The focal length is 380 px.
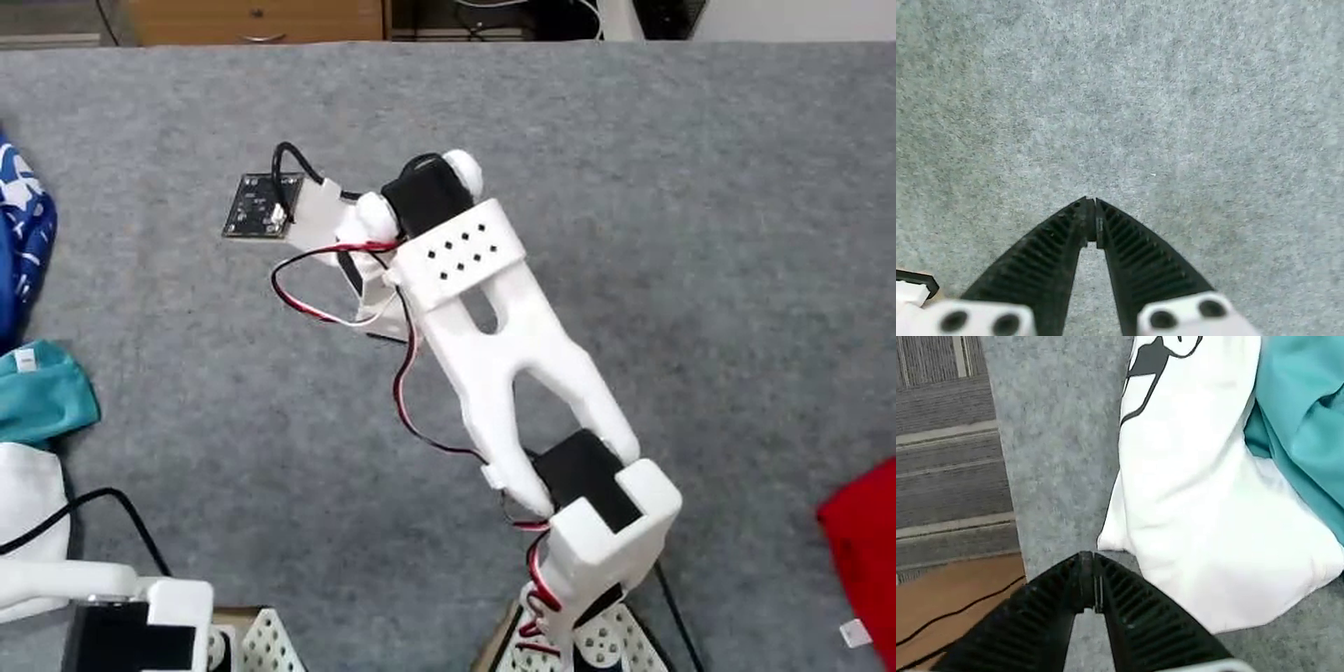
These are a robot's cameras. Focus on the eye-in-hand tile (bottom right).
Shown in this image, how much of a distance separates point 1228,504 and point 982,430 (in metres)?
0.938

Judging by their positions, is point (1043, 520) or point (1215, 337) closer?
point (1215, 337)

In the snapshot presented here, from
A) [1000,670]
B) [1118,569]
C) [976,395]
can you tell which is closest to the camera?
[1000,670]

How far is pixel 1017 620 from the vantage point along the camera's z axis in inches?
3.77

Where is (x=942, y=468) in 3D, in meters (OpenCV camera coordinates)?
(-0.491, -0.098, 1.045)

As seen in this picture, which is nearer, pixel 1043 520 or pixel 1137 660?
pixel 1137 660

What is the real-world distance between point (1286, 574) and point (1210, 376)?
0.121m

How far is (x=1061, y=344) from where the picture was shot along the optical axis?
0.252 meters

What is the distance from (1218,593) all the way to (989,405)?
947mm

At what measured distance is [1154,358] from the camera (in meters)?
0.225

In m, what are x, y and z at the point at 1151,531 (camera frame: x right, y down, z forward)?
(0.019, 0.016, 0.224)

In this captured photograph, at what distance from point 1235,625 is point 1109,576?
15.4cm

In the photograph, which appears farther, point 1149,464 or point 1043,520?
point 1043,520

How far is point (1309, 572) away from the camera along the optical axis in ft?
0.719

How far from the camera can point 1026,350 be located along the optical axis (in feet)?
0.833

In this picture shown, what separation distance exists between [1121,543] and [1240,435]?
9.8 centimetres

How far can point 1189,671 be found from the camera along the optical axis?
7.7 cm

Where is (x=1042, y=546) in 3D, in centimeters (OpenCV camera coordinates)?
(-5.4, 2.9, 26.2)

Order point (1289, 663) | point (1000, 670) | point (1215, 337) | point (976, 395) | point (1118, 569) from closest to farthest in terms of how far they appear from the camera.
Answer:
point (1000, 670)
point (1118, 569)
point (1215, 337)
point (1289, 663)
point (976, 395)

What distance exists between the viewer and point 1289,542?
22.7 centimetres

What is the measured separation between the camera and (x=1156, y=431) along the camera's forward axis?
0.223 meters

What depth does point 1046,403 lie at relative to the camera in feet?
0.841
